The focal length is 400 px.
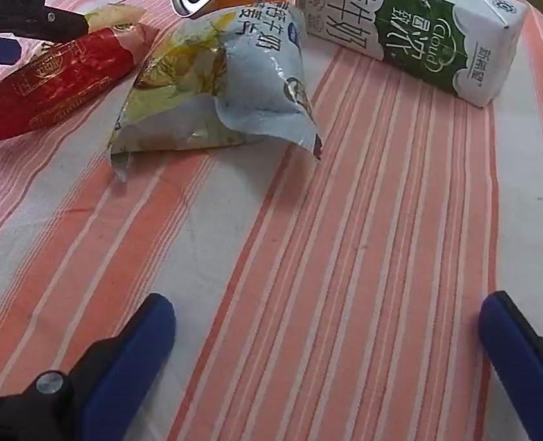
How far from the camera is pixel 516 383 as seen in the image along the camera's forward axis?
78mm

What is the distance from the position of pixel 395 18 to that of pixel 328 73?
0.140ft

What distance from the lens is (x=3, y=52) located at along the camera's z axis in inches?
8.16

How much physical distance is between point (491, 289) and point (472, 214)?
0.099ft

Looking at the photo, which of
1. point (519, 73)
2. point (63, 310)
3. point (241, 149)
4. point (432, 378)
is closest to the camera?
point (432, 378)

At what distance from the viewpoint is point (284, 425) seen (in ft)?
0.32

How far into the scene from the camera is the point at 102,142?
0.550 ft

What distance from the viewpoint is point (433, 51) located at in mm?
157

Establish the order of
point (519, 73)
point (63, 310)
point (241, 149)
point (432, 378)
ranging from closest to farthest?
point (432, 378) → point (63, 310) → point (241, 149) → point (519, 73)

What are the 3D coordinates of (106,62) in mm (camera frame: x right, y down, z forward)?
(-88, -80, 182)

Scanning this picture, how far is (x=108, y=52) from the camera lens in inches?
7.15

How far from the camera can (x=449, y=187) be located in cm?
13.5

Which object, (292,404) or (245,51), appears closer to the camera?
(292,404)

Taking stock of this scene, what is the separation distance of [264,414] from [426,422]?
0.04 meters

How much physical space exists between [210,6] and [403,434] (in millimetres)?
190

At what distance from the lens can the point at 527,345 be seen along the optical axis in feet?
0.25

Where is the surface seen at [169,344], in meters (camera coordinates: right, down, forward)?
(-0.031, 0.036, 0.110)

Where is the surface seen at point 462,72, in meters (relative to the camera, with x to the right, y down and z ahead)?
(0.084, -0.066, 0.152)

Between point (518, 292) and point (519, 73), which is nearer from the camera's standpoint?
point (518, 292)

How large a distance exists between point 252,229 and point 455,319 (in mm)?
72

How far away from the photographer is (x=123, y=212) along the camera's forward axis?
0.14m

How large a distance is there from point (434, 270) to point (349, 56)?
126 mm
